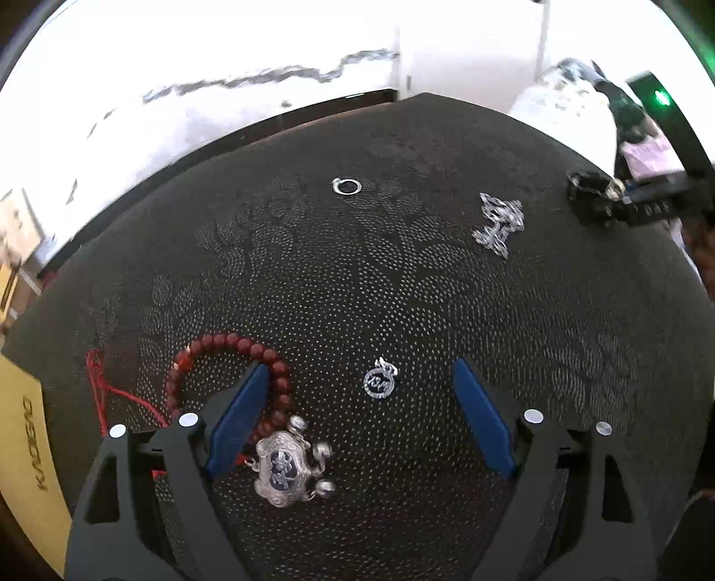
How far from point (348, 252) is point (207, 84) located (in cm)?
136.0

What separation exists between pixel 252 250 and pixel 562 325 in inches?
6.62

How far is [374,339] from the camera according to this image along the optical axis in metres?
0.11

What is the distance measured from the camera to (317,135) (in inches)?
9.00

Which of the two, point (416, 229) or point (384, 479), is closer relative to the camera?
point (384, 479)

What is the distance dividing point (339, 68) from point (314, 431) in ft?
5.55

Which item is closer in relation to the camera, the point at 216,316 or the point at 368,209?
the point at 216,316

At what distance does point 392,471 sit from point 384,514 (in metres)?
0.02

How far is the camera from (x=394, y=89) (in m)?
1.44

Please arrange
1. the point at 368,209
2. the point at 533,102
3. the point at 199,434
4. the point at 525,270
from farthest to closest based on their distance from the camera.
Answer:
1. the point at 533,102
2. the point at 368,209
3. the point at 525,270
4. the point at 199,434

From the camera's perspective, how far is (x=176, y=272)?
0.443 feet

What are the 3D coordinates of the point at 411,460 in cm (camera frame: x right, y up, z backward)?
(1.8, -6.0, -8.1)

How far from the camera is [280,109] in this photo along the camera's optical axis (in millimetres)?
1173

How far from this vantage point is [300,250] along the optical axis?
5.50 inches

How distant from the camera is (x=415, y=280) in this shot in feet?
0.41

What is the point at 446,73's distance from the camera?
110.4 cm

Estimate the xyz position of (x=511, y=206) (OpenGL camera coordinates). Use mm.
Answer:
(105, 57, -161)
